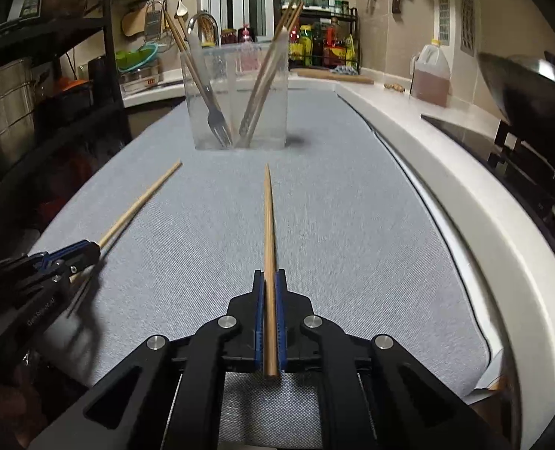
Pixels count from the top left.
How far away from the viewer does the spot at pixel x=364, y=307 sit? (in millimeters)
139 mm.
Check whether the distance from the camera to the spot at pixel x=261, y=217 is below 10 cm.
No.
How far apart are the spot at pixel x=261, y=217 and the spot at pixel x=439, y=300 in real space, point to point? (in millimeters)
168 mm.
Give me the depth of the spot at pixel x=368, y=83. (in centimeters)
71.7 cm.
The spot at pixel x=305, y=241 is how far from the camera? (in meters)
0.185 m.
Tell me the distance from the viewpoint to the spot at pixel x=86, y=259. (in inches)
5.3 in.
